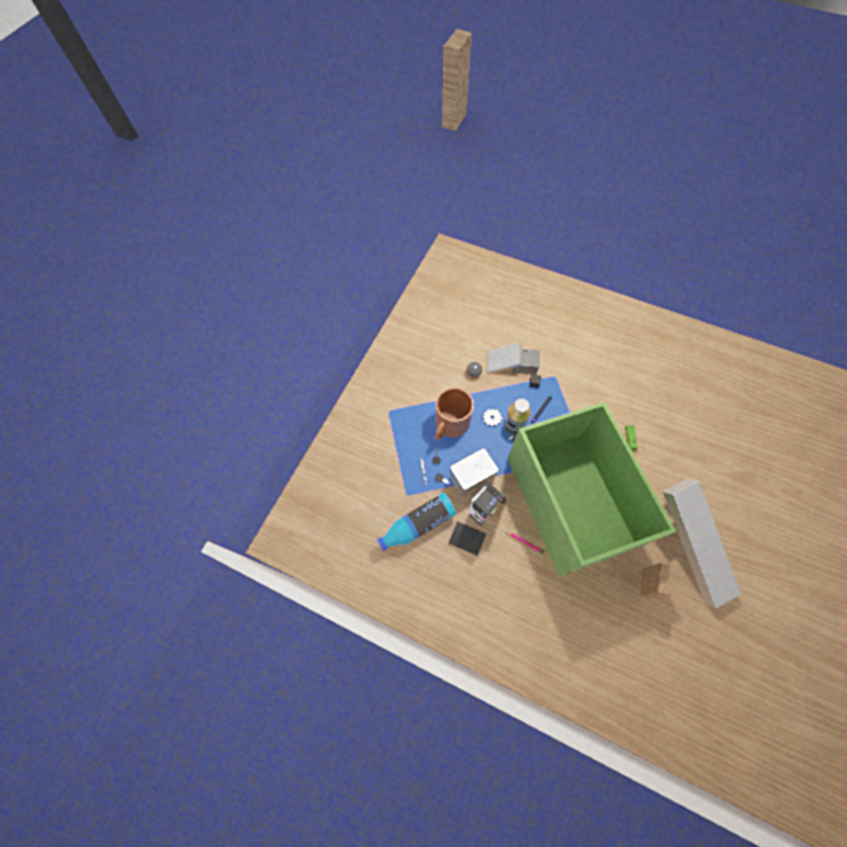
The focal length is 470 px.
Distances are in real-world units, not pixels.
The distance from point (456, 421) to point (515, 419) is 14 centimeters.
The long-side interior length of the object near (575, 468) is 27 centimeters.
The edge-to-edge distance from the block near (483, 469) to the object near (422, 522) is 4 centimeters.
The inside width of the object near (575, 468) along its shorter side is 18 centimeters.
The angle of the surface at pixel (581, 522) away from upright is 90°.
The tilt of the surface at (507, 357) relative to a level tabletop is 34°.
